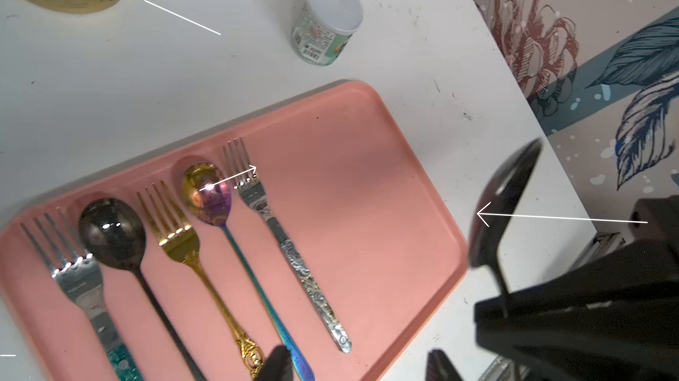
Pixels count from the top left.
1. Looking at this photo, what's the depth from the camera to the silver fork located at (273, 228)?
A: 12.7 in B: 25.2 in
A: 12.7 in
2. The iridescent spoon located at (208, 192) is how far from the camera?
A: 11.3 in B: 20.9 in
A: 11.3 in
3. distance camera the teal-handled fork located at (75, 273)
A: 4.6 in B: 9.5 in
B: 9.5 in
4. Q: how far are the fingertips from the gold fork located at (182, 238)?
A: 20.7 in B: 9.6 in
B: 9.6 in
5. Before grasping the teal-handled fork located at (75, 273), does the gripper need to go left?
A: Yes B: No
A: Yes
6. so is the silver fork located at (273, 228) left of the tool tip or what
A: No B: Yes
B: Yes
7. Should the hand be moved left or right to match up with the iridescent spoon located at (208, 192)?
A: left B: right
A: left
